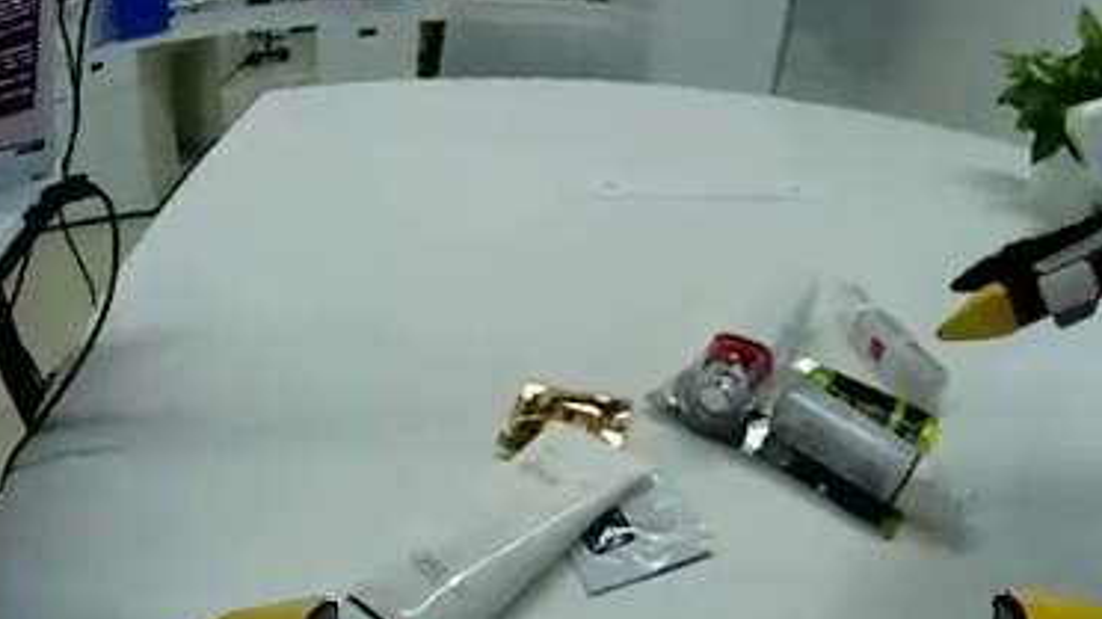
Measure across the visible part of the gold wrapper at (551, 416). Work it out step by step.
Actual size ≈ 7.1 cm
Edge pixels: (507, 421), (631, 408)
Size in pixels = √((631 − 507)² + (421 − 408)²) = 125 px
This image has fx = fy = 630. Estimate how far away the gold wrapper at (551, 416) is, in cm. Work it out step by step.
Distance from the camera = focal length × actual size / size in pixels = 630 × 7.1 / 125 = 35.8 cm
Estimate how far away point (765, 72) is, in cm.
303.8
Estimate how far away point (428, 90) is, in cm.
94.8
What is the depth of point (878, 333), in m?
0.42
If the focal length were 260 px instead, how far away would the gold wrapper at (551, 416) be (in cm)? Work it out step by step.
Distance from the camera = focal length × actual size / size in pixels = 260 × 7.1 / 125 = 14.8 cm
